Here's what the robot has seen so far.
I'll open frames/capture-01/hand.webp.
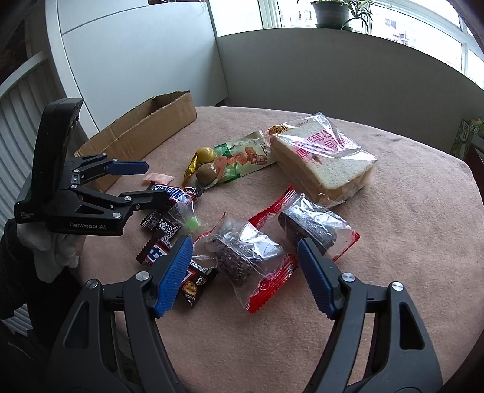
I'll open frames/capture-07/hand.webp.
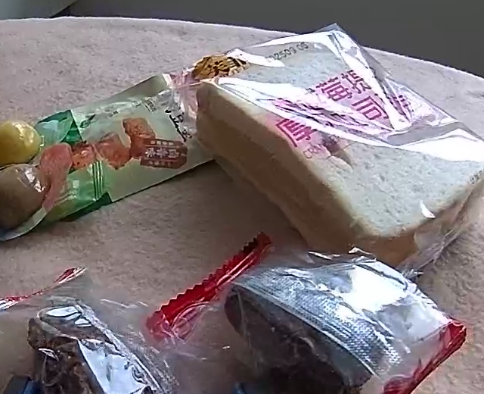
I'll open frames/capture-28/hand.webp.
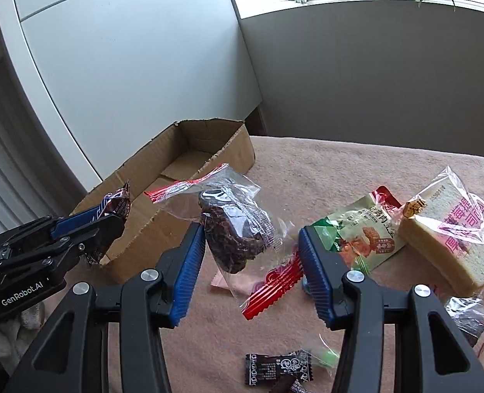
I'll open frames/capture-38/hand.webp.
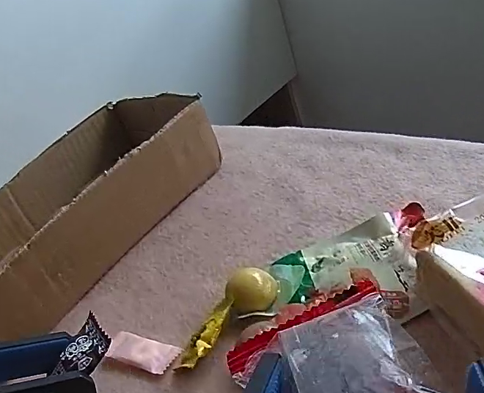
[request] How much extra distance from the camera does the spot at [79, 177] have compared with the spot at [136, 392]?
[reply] approximately 229 millimeters
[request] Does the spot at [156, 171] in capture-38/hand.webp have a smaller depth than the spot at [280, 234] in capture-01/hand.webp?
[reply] nope
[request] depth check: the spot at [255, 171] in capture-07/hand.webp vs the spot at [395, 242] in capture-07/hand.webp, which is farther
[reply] the spot at [255, 171] in capture-07/hand.webp
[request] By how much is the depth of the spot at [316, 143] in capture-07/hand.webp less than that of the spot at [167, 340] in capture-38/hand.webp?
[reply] 90 millimeters
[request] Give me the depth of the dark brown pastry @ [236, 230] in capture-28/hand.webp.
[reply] approximately 110 millimeters
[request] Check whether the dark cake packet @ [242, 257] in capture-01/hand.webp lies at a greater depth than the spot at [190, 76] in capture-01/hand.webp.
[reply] nope
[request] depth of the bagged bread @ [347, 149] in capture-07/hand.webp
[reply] approximately 158 millimeters
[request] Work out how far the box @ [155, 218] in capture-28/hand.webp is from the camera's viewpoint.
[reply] approximately 223 millimeters
